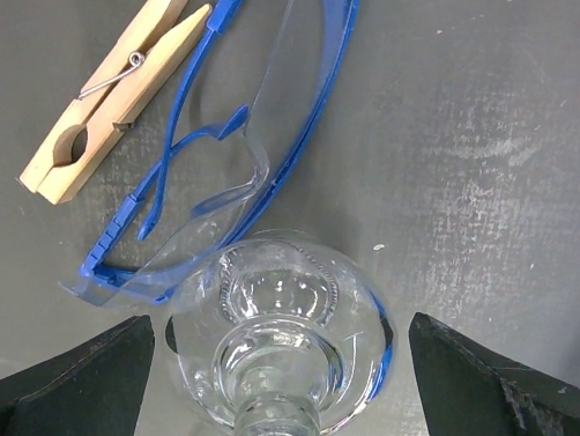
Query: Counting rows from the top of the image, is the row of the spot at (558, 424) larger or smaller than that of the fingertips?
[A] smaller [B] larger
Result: [B]
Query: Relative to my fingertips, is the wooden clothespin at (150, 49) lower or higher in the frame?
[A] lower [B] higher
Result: [B]
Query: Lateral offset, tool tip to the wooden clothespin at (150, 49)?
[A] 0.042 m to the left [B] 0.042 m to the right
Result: [A]
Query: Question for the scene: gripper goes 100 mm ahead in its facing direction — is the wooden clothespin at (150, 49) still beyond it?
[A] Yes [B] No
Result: [B]
